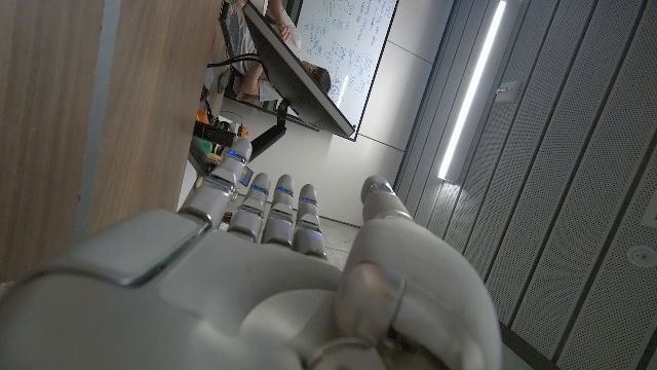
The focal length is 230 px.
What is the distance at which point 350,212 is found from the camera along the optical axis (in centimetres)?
243.4

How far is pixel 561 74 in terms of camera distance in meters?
1.237

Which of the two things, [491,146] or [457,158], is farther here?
[457,158]

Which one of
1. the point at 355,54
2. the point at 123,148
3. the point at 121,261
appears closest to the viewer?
the point at 121,261

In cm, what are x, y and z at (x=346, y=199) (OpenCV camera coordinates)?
(23.6, 9.2, 238.9)

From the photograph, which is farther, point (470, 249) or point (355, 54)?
point (355, 54)

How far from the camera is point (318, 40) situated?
73.91 inches

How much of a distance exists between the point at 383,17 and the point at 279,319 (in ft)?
7.889

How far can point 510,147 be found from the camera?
1.408 m

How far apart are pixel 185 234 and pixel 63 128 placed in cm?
20.1

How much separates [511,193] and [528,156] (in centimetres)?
21.0

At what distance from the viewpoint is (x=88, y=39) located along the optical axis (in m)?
0.177

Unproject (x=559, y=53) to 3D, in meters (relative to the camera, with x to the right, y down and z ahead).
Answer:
(1.309, -0.699, 1.262)

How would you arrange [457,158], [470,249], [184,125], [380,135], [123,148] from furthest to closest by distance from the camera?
1. [380,135]
2. [457,158]
3. [470,249]
4. [184,125]
5. [123,148]

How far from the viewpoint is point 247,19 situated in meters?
0.523

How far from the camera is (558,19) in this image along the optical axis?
130.2cm

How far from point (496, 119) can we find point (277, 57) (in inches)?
63.65

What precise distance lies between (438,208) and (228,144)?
1.759 m

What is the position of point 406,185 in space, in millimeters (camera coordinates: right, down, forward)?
(823, -46, 2280)

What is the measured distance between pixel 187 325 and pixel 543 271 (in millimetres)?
1590

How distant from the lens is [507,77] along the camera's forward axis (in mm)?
1522

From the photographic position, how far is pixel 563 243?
108.1 cm
